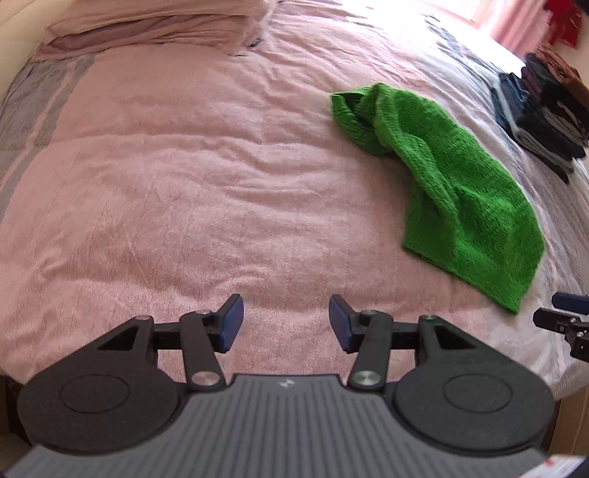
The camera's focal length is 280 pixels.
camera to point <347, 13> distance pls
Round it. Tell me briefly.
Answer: Roughly 69cm from the viewpoint.
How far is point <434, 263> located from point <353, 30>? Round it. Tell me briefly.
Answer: It's about 71cm.
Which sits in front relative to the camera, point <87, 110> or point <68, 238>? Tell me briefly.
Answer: That would be point <68, 238>.
